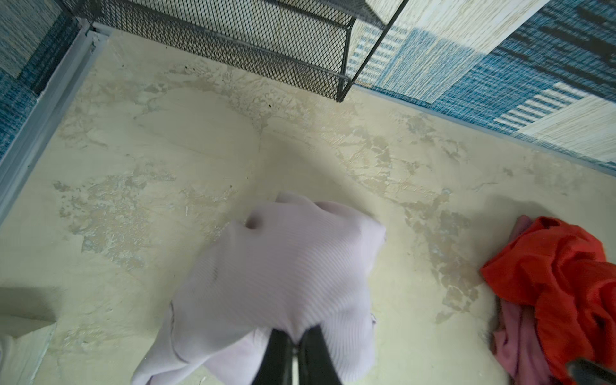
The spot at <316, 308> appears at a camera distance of 3.0 inches.
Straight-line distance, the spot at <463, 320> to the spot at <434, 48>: 15.6 inches.
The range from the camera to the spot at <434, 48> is 13.5 inches.
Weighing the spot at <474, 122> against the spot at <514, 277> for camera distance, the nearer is the spot at <514, 277>.
